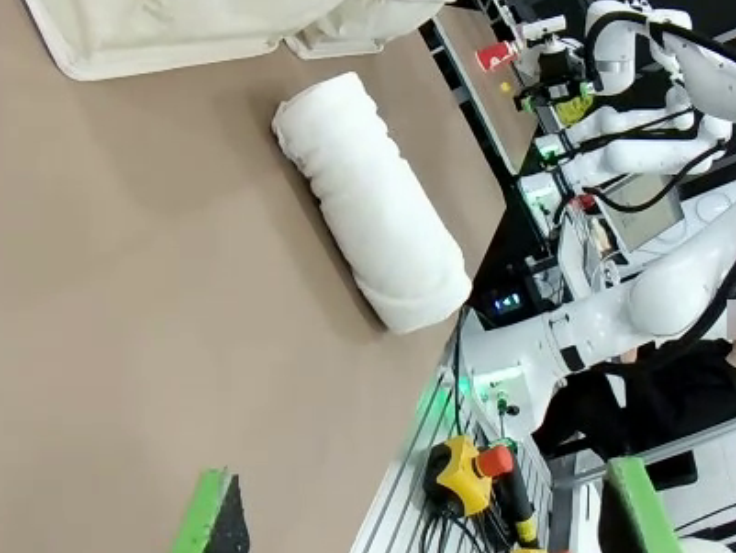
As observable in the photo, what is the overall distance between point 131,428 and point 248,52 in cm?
33.9

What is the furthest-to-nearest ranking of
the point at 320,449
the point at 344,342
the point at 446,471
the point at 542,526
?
the point at 542,526, the point at 446,471, the point at 344,342, the point at 320,449

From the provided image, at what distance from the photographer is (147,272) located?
1.117 feet

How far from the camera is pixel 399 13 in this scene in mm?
653

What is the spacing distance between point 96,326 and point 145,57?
179 mm

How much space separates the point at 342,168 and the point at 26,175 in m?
0.26

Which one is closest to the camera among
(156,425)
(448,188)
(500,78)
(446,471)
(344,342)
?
(156,425)

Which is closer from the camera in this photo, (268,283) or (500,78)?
(268,283)

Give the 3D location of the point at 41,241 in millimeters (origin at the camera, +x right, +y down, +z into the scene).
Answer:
(-152, -17, 284)

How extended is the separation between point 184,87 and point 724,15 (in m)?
4.42

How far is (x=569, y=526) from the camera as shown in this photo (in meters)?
1.14

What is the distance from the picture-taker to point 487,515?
0.89 metres

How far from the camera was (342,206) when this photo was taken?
50.6cm

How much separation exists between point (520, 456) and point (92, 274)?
0.97 meters

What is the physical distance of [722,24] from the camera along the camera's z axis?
3753 millimetres

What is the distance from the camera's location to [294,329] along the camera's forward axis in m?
0.44

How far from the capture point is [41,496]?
23.3 cm

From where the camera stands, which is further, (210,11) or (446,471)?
(446,471)

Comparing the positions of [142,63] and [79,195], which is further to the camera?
[142,63]

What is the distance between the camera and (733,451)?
2848 millimetres

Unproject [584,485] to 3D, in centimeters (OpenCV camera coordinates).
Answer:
(43.4, 42.2, 124.5)

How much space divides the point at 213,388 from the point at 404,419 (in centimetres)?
21.2

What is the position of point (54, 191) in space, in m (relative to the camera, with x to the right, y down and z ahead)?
(-0.155, -0.042, 0.302)
